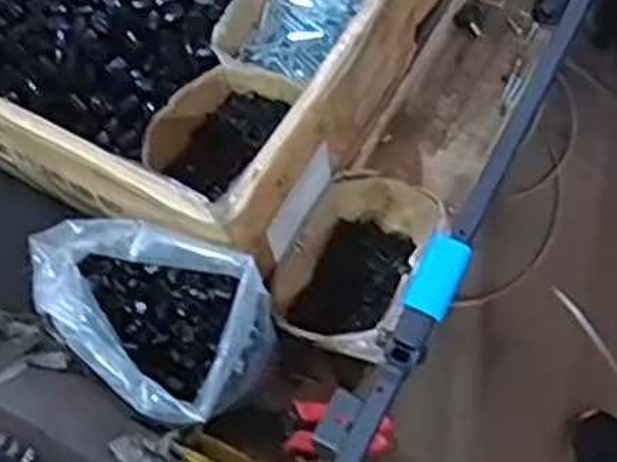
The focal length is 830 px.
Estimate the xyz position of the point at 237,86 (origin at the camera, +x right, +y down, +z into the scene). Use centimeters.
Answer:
(-6.9, -14.1, 82.0)

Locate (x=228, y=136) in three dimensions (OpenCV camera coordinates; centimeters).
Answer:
(-7.7, -9.2, 82.0)

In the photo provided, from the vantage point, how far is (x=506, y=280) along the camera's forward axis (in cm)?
147.6

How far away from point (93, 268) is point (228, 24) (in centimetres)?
28.3

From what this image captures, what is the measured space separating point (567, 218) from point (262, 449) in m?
0.956

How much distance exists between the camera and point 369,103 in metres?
0.805

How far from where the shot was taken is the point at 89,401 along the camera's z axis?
0.608m

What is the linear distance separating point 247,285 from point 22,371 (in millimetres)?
171

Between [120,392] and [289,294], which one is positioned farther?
[289,294]

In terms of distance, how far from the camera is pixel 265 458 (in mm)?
759

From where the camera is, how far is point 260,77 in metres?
0.799

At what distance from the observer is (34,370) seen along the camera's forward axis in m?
0.605

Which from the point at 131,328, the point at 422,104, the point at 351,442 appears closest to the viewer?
the point at 351,442

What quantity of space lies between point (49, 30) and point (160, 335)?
1.311 feet

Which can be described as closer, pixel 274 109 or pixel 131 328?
pixel 131 328

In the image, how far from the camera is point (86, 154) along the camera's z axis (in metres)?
0.661

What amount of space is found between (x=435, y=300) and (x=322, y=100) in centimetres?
23.3

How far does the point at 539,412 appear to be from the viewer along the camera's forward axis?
139.8cm

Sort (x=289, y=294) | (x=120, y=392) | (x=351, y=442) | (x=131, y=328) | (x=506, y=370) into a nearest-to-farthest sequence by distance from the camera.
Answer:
(x=351, y=442) → (x=120, y=392) → (x=131, y=328) → (x=289, y=294) → (x=506, y=370)

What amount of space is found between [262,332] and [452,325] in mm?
816

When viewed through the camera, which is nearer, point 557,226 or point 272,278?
point 272,278

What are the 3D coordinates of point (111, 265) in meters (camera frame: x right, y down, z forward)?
(-0.160, 0.029, 0.687)

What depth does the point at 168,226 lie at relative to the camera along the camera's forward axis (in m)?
0.672
